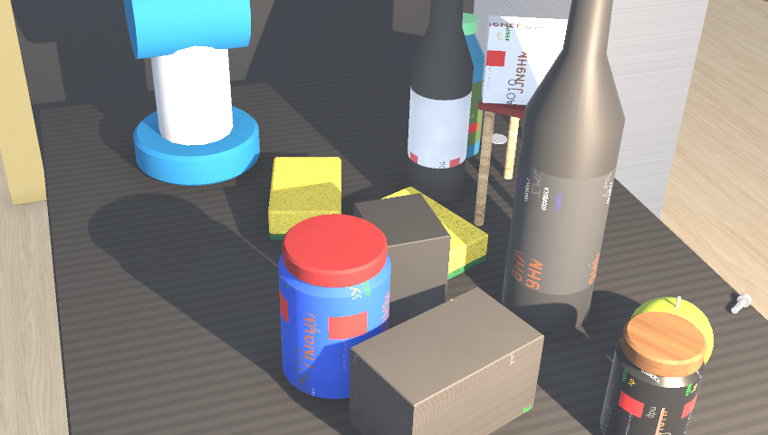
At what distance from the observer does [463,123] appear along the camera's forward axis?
91.7cm

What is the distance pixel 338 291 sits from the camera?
0.654m

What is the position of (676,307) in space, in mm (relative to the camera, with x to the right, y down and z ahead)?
(226, 69, 720)

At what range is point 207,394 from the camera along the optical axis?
0.714m

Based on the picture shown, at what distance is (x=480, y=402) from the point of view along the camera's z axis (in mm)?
659

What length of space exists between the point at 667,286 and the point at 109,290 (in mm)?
498

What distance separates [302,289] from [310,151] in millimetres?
398

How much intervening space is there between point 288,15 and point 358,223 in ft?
1.966

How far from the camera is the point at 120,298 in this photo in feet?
2.654

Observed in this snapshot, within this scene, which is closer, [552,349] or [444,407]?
[444,407]

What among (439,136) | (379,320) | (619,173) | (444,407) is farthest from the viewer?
(619,173)

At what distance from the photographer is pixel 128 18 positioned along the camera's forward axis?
933 millimetres

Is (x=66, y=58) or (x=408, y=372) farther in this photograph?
(x=66, y=58)

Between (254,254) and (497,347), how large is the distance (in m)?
0.297

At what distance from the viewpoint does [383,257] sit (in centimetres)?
66.8

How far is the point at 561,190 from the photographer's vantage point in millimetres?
712

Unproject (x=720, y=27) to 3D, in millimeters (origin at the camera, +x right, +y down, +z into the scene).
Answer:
(1200, -677, 3331)
